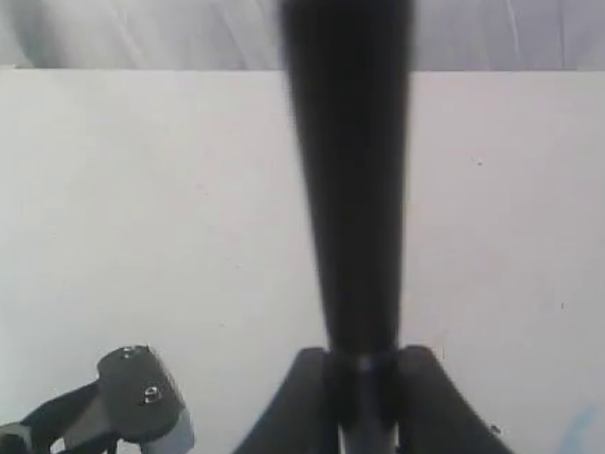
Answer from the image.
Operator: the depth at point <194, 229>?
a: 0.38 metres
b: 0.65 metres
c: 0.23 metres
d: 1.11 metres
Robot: b
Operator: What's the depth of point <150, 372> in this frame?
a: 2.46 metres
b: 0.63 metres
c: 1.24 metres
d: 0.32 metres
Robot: d
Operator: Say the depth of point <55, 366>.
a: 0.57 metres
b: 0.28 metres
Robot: a
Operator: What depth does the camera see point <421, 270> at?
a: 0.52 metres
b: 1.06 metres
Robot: a
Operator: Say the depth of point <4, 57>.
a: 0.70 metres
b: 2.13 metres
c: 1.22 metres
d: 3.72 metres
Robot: c
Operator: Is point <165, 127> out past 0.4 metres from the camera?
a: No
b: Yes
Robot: b
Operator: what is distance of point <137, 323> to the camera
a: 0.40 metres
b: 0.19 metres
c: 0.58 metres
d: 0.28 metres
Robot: c
